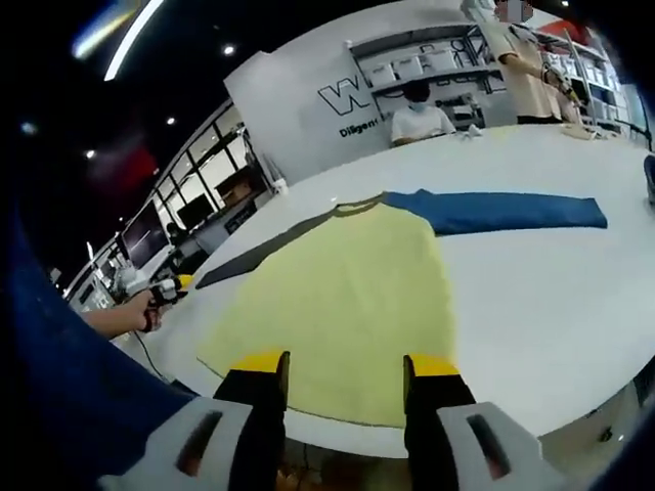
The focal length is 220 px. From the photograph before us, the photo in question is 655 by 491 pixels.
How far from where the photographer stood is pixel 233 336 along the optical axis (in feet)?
0.947

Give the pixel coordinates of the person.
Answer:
(61,389)

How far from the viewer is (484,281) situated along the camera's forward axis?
0.615 feet

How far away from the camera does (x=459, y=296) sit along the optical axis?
7.53 inches

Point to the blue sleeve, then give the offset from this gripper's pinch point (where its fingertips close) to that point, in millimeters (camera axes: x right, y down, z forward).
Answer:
[500, 210], offset (232, -124, 129)

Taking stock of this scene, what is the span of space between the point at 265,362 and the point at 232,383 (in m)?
0.021

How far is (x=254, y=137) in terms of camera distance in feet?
8.050

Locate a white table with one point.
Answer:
(553, 308)

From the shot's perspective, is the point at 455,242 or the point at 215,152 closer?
the point at 455,242

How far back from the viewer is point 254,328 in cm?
28.4

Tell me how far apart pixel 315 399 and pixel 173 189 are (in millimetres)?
5870

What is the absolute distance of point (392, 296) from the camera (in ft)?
0.763

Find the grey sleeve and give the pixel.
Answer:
(261, 253)

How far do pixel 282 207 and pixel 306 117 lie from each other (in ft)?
7.338

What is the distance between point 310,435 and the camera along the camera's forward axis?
0.437ft

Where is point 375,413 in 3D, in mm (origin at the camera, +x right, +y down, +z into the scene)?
(27, 124, 134)

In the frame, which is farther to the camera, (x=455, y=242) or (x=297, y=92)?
(x=297, y=92)

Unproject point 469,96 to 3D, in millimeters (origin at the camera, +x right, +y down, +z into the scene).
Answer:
(1471, -1815, 1624)

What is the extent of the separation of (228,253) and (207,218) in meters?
2.616

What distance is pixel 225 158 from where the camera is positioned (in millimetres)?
3431

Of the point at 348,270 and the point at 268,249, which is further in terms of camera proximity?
the point at 268,249
